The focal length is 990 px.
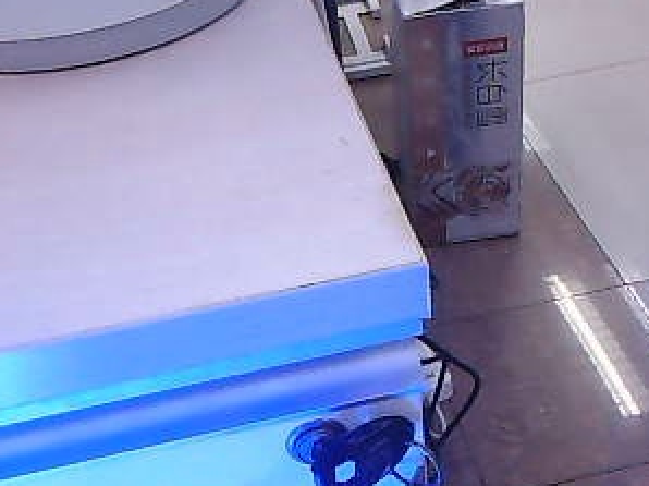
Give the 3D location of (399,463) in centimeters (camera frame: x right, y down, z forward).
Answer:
(2.9, 8.5, 38.2)

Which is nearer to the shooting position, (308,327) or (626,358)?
(308,327)

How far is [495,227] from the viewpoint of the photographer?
1.542 meters

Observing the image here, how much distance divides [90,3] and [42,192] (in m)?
0.105

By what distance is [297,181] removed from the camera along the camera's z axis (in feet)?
1.220

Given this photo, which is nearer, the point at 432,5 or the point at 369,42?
the point at 432,5

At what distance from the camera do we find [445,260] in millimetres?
1515

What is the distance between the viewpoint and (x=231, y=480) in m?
0.374

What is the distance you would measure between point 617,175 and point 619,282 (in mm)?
273

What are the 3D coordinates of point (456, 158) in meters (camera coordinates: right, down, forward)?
(0.195, -0.126, 1.463)

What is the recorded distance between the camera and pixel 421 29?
1.336m

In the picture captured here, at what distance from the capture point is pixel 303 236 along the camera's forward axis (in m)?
0.346

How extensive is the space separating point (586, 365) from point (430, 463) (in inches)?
38.24

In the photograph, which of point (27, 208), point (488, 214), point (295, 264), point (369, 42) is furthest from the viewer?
point (369, 42)

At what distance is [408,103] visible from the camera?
140.6cm

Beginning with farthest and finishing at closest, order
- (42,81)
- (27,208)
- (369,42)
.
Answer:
(369,42) > (42,81) > (27,208)

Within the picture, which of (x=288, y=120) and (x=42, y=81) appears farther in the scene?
(x=42, y=81)

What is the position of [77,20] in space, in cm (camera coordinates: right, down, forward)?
(-11.1, -9.9, 44.8)

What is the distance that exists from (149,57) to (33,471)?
0.204 meters

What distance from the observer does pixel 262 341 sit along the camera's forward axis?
0.333 metres

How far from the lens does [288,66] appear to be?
44.5 cm

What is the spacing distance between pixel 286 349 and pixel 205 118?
12.3 cm

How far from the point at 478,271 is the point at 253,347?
3.879 ft
